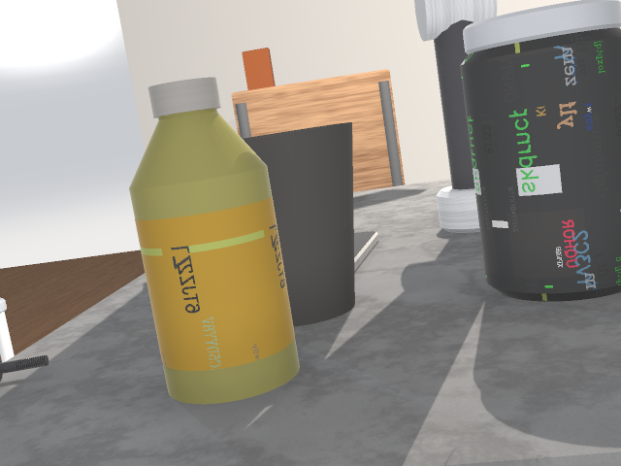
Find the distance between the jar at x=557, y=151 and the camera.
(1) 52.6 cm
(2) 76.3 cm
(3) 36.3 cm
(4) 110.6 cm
3
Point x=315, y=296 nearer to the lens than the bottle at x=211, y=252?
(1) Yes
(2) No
2
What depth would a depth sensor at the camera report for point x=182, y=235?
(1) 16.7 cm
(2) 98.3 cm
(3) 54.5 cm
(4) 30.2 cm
4
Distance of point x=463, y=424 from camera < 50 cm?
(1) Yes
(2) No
1
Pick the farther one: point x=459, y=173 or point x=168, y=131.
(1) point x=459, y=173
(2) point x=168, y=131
1
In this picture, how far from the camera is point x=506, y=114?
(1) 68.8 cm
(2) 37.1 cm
2
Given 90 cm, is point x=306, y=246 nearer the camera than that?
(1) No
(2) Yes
2
